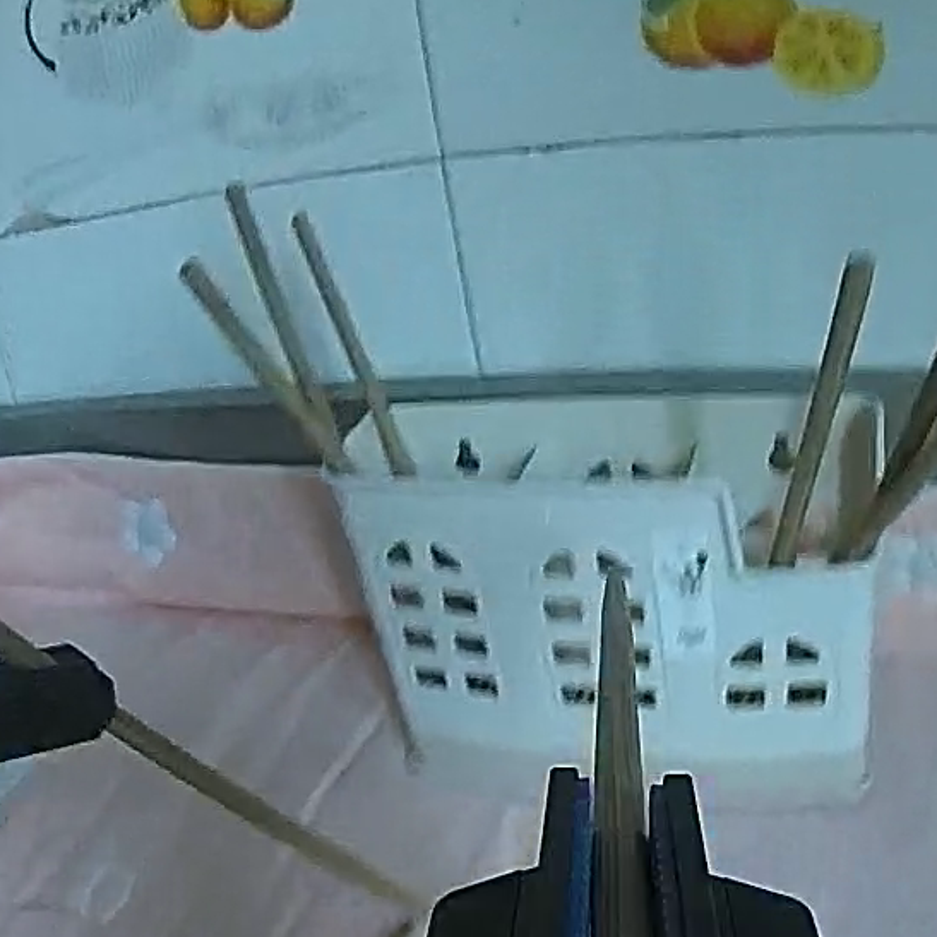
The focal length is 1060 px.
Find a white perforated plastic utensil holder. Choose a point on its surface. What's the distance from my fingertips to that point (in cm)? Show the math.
Where the fingertips would meet: at (613, 830), depth ≈ 12.9 cm
White perforated plastic utensil holder: at (489, 554), depth ≈ 36.3 cm
Forward = object depth − fingertip depth = 36.3 − 12.9 = 23.4 cm
Right of the fingertips ≈ -4.1 cm
Down from the fingertips ≈ -3.1 cm
Straight-line distance = √(forward² + right² + down²) = √(23.4² + (-4.1)² + (-3.1)²) = 24.0 cm
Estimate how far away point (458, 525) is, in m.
0.36
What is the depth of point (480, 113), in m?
0.44
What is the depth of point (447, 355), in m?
0.51
